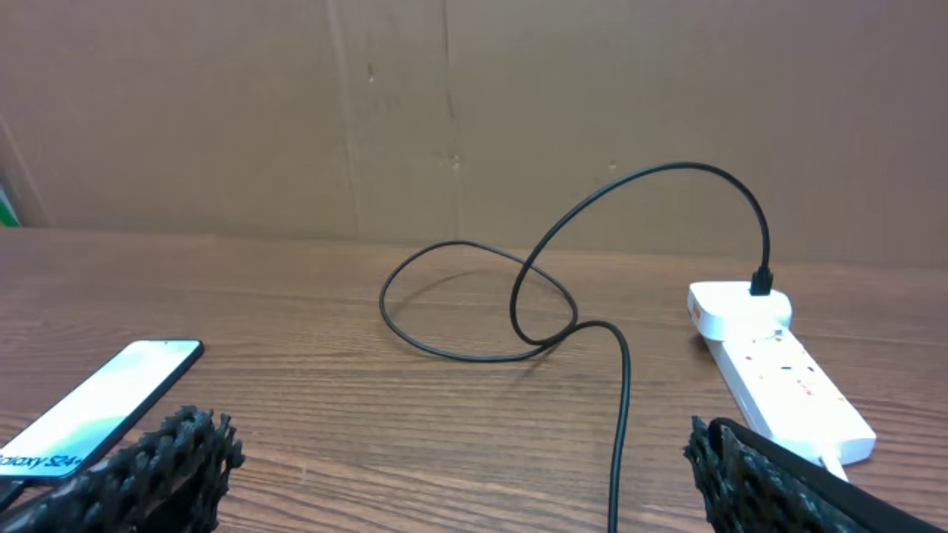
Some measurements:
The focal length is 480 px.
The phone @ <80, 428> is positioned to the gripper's left.
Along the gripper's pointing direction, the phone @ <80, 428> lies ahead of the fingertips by 197 millimetres.
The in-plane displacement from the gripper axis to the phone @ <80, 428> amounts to 291 millimetres to the left and 187 millimetres down.
